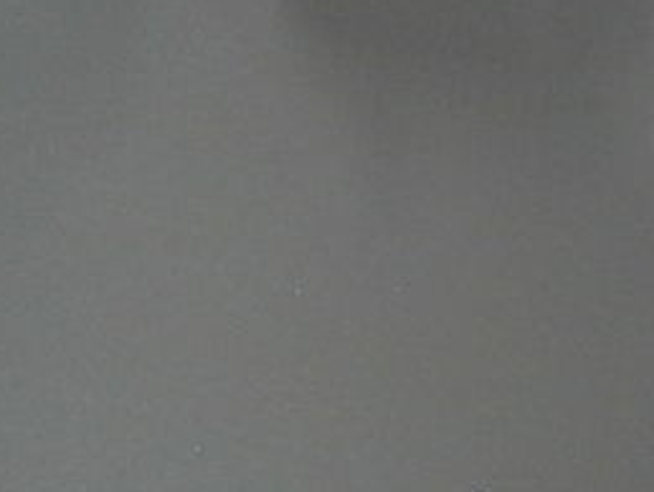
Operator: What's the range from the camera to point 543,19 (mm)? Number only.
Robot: 371
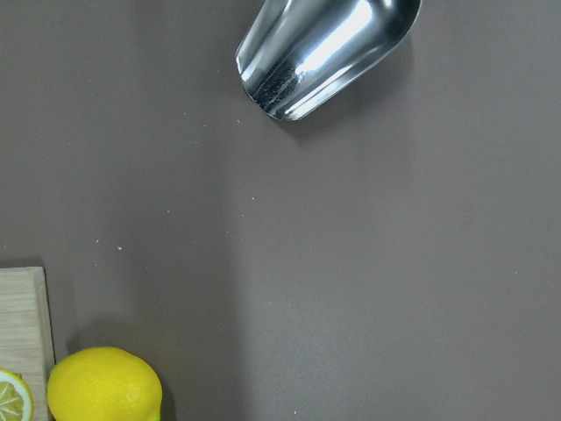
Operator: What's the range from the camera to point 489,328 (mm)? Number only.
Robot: 327
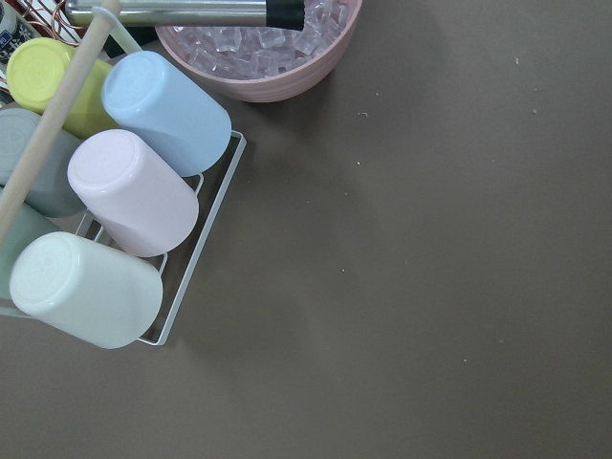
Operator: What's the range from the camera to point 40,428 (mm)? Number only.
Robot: 421
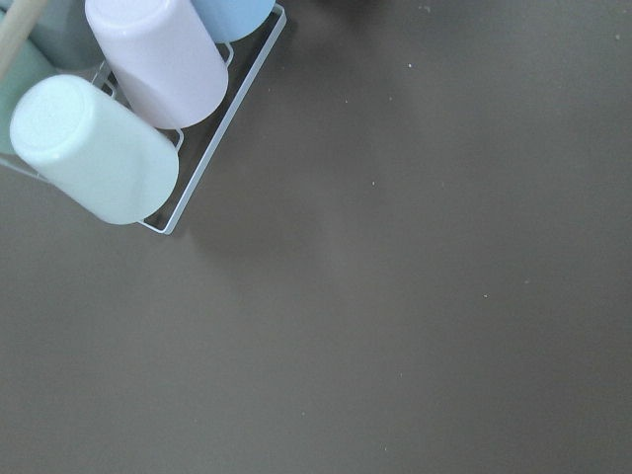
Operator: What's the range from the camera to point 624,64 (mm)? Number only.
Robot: 393
